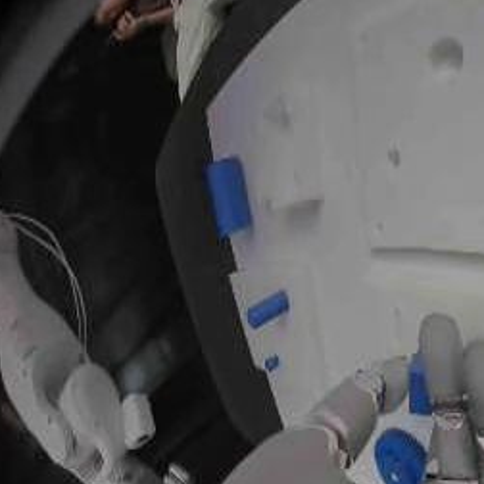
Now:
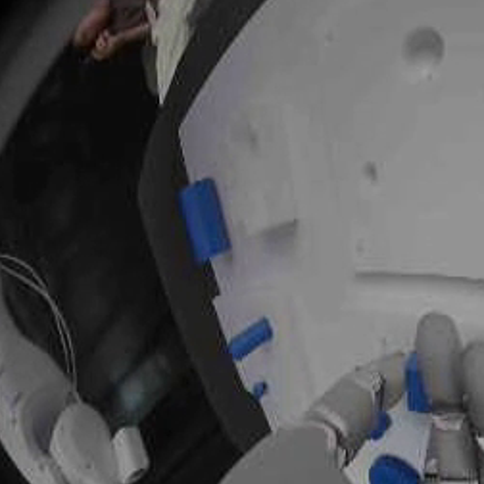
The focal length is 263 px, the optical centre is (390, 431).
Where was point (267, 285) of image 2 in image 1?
[287, 260]
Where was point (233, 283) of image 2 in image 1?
[252, 258]
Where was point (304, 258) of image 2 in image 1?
[325, 234]
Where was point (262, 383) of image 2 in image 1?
[274, 357]
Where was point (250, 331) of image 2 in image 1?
[267, 302]
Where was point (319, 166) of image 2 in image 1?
[345, 151]
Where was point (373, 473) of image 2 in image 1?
[378, 447]
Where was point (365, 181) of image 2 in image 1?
[388, 165]
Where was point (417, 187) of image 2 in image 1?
[433, 172]
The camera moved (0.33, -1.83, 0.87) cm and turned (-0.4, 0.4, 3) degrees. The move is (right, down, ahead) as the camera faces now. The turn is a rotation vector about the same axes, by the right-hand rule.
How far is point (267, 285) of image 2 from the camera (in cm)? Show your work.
Same point in image 1: (287, 260)
Lens distortion: too large to triangulate
Depth ≈ 17.7 cm
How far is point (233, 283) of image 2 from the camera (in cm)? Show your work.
Same point in image 1: (252, 258)
Lens distortion: too large to triangulate
Depth ≈ 19.9 cm
